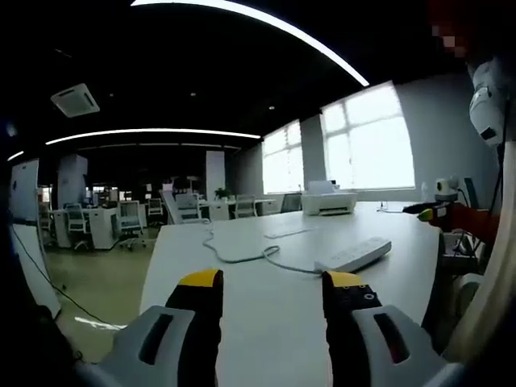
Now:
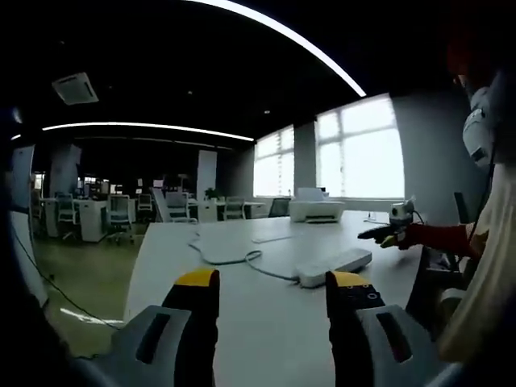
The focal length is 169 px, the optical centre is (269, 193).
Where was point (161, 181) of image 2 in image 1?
[170, 185]
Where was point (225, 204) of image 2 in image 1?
[236, 203]
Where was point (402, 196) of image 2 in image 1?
[413, 184]
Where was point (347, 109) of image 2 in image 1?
[352, 99]
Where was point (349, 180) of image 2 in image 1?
[358, 171]
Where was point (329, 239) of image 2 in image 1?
[345, 231]
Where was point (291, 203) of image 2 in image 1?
[303, 197]
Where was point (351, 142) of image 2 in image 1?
[358, 132]
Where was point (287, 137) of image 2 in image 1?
[294, 132]
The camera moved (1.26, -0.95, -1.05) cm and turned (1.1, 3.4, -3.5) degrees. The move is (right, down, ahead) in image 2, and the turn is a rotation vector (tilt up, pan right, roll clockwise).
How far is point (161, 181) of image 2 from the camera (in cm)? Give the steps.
Same point in image 1: (170, 185)
Lens distortion: too large to triangulate
Depth by eye: about 485.5 cm
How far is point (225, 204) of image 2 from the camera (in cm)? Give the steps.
Same point in image 1: (236, 203)
Lens distortion: small
With the camera's turn undone = (236, 203) rotated by (-1.1, -3.4, 3.5) degrees = (225, 204)
Disparity in x = 225 - 225 = 0 px, too small to triangulate
Depth by eye: about 334.2 cm
